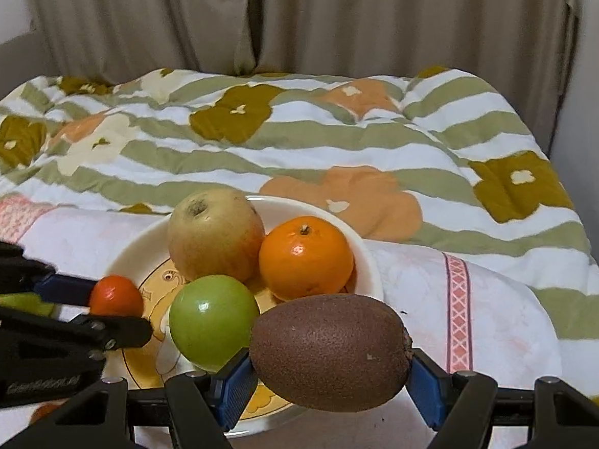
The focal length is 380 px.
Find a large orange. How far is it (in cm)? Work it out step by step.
Location: (306, 258)
Opposite edges: (259, 264), (350, 250)
Size in the image = √((350 − 259)² + (264 − 250)²) = 92 px
Real size ≈ 5.9 cm
Distance from the camera = focal length × real size / size in the image = 380 × 5.9 / 92 = 24.4 cm
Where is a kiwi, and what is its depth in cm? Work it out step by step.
Location: (332, 353)
Opposite edges: (249, 353), (412, 353)
Size in the image = 412 − 249 = 163 px
Real size ≈ 5.6 cm
Distance from the camera = focal length × real size / size in the image = 380 × 5.6 / 163 = 13.1 cm
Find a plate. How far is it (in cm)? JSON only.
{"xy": [144, 261], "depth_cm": 27.9}
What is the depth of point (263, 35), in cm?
107.8
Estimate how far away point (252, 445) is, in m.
0.196
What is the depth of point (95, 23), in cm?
113.5
